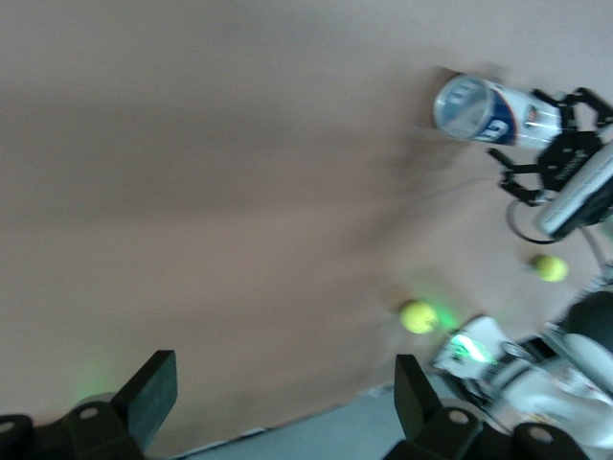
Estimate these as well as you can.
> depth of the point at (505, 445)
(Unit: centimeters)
The camera is 9.8 centimeters from the point at (505, 445).
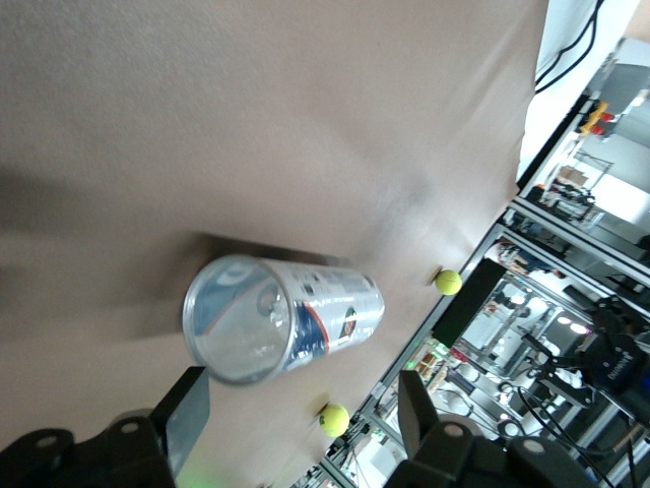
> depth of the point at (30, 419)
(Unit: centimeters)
The camera is 19.5 centimeters from the point at (30, 419).
